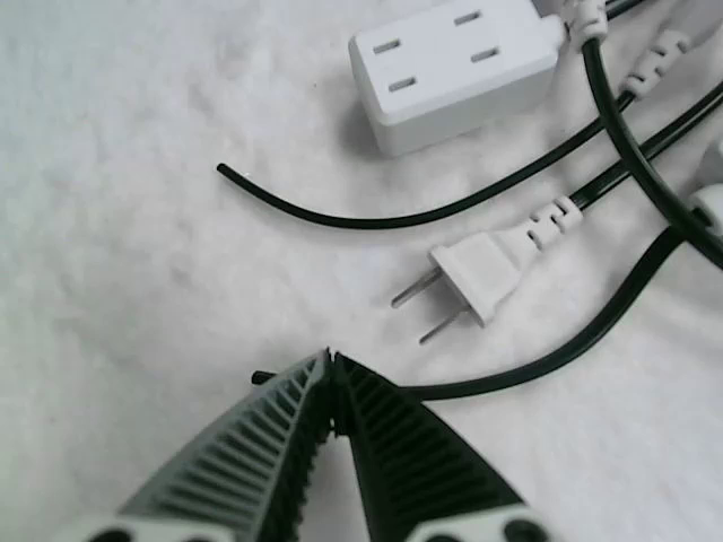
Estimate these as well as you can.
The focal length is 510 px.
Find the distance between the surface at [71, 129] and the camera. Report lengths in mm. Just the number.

154

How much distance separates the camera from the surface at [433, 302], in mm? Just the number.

126

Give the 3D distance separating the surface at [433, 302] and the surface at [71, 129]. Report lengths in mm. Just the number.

118

